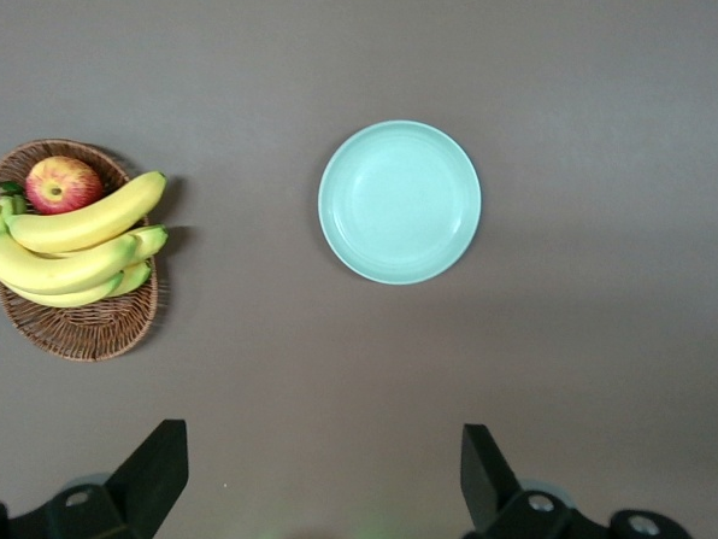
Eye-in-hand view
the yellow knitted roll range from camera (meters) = not visible
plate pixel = (401, 201)
